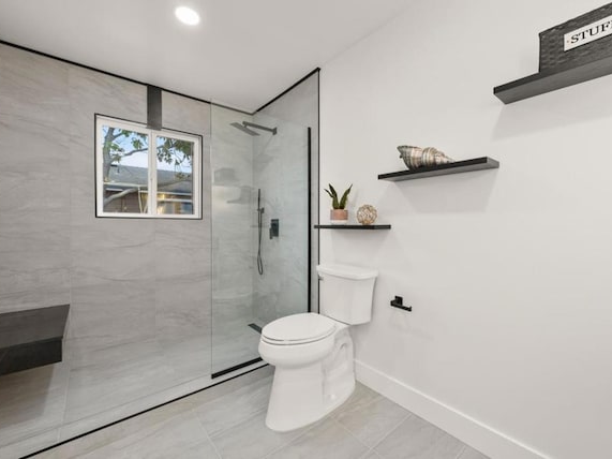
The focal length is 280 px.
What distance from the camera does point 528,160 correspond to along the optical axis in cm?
126

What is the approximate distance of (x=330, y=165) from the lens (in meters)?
2.29

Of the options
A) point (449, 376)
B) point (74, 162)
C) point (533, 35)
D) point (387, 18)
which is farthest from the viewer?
point (74, 162)

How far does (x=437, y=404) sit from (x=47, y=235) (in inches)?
118

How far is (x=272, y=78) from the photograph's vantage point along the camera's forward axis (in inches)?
102

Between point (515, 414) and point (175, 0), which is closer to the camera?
point (515, 414)

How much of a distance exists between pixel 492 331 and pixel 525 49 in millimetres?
1315

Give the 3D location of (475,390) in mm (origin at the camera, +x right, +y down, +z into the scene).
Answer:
(864, 822, 1439)

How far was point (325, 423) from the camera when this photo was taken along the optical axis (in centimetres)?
162

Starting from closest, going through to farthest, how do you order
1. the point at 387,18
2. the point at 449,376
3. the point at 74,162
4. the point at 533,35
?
1. the point at 533,35
2. the point at 449,376
3. the point at 387,18
4. the point at 74,162

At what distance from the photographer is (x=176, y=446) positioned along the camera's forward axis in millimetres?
1461

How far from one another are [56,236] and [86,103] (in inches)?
44.7

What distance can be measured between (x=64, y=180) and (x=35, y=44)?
3.27 ft

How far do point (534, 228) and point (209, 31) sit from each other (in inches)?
89.9

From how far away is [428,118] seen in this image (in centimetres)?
164

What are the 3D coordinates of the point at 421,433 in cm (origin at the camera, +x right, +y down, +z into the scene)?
(63, 110, 153)

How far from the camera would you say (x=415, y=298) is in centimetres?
169

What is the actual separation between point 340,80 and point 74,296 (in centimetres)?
278

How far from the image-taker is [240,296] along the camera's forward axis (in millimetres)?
2397

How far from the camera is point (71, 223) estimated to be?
2377 millimetres

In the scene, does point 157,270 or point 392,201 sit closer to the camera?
point 392,201

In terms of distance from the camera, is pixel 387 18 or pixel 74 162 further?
pixel 74 162

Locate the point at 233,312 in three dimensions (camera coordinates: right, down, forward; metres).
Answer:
(-0.60, 0.68, 2.35)
